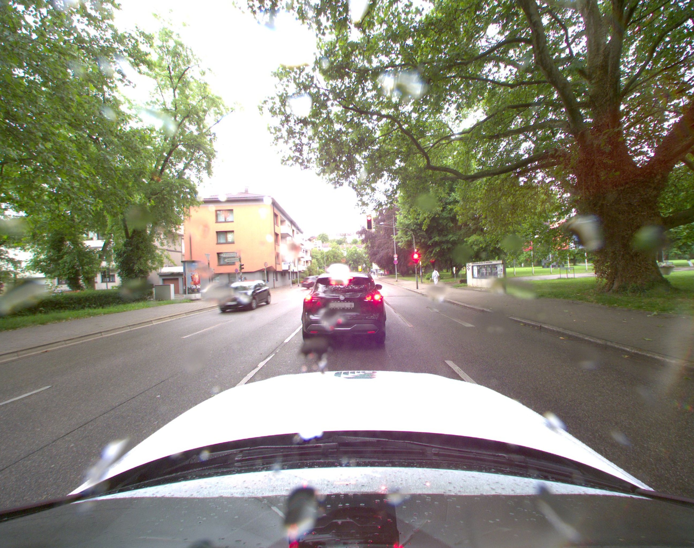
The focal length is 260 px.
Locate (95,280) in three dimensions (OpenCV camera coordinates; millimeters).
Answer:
(-18155, 538, 18399)

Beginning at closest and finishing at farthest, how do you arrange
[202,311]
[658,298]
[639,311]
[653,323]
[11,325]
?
[653,323], [639,311], [658,298], [11,325], [202,311]

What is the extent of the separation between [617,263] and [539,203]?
12694 millimetres

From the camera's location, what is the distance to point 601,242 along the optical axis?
948cm

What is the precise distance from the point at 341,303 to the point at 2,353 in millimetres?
7934

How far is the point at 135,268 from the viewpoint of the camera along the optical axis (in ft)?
56.2

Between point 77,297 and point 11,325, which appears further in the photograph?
point 77,297

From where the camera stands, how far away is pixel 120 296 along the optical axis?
16020mm

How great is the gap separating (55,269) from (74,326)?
42.9 ft

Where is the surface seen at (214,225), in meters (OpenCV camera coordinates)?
(-17.86, -6.02, 33.72)

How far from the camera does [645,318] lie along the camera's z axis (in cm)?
638

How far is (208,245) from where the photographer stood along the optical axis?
33.7 meters

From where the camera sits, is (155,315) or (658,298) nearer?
(658,298)

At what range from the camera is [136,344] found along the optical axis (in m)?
6.74

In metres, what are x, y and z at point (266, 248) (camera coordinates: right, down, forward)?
(-11.23, -3.10, 33.92)

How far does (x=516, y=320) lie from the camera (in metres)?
7.95

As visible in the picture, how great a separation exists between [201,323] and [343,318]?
22.8ft

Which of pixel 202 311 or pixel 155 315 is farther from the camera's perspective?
pixel 202 311

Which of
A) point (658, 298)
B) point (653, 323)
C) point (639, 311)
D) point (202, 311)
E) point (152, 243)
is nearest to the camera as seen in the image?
point (653, 323)

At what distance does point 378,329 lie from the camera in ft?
17.0

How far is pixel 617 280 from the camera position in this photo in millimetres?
9634

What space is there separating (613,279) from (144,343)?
1574 centimetres

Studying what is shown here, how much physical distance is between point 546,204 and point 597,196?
1388cm
